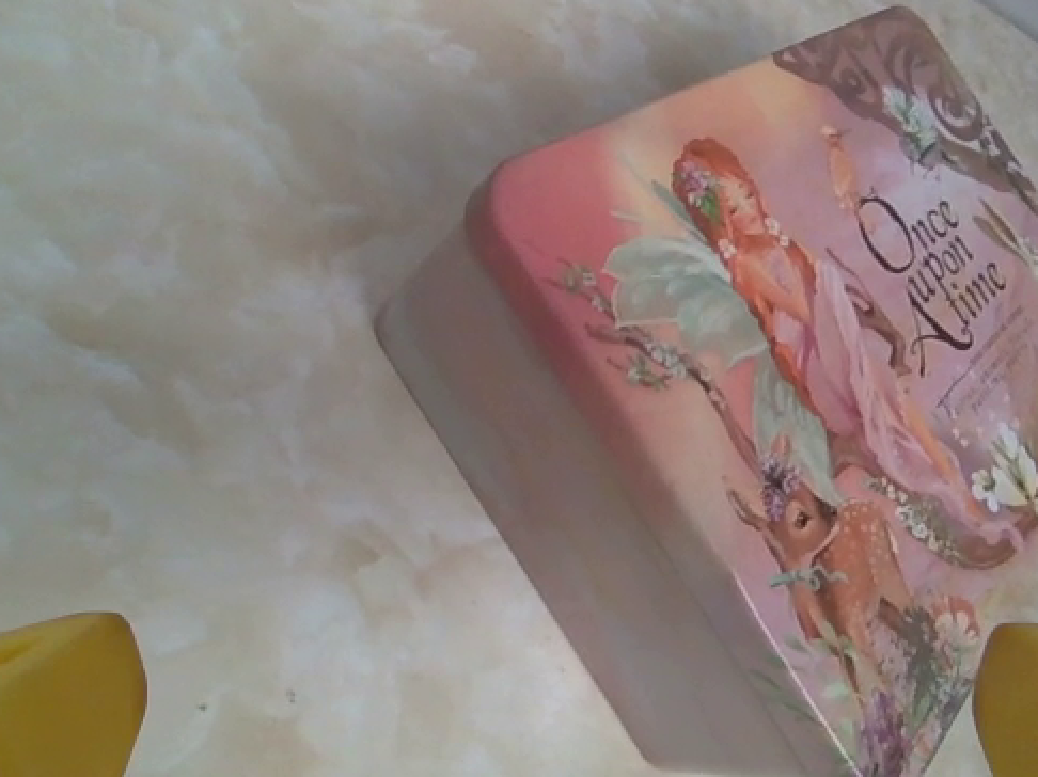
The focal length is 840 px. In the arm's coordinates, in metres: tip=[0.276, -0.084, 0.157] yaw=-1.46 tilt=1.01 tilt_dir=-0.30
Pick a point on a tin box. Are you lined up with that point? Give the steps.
Tin box: at (823, 374)
Going straight down, the gripper lands at: (240, 704)
Offset right in the image ~ 0.121 m
Offset up in the image ~ 0.084 m
Image right, in the arm's axes = (cos(yaw), sin(yaw)) = (cos(-1.46), sin(-1.46)) = (0.111, -0.994)
Image up, in the arm's axes = (-sin(yaw), cos(yaw)) = (0.994, 0.111)
Move = offset right * image right + offset up * image up = 0.121 * (0.111, -0.994) + 0.084 * (0.994, 0.111) = (0.097, -0.111) m
Goal = tip + move = (0.276, -0.084) + (0.097, -0.111) = (0.373, -0.195) m
Length of the move = sqrt(0.097**2 + (-0.111)**2) = 0.147 m
Lined up (within 0.02 m)? 0.147 >= 0.02, so no
